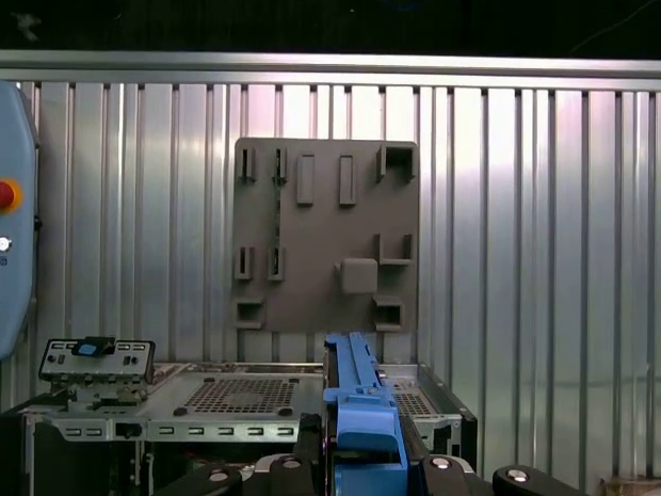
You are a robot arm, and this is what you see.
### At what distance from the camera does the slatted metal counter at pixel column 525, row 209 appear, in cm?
48.8 centimeters

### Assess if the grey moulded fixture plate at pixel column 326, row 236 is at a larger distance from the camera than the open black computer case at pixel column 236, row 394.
Yes

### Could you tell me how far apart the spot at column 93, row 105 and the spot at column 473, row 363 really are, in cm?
52.9 centimeters

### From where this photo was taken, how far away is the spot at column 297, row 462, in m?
0.110 meters

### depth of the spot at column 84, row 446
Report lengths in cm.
40.6 centimeters

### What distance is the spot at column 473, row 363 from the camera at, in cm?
48.3 centimeters

